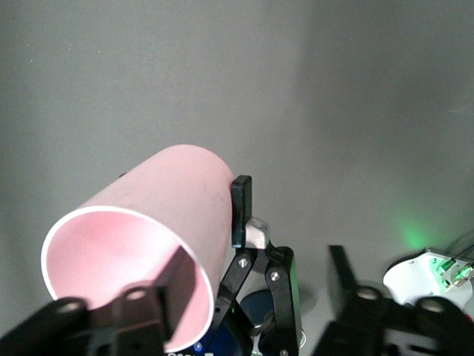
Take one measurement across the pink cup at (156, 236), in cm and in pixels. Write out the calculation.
Actual size ≈ 7.0 cm
Opposite edges: (85, 203), (222, 267)
Size in the image = sqrt((222 - 85)^2 + (267 - 203)^2) = 151 px
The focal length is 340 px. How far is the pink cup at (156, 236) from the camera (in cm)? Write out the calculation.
Distance = focal length * actual size / size in the image = 340 * 7.0 / 151 = 15.8 cm
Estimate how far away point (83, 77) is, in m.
0.472
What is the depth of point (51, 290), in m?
0.166
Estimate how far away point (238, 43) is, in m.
0.460
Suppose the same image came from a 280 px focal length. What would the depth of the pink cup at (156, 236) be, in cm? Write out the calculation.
Distance = focal length * actual size / size in the image = 280 * 7.0 / 151 = 13.0 cm
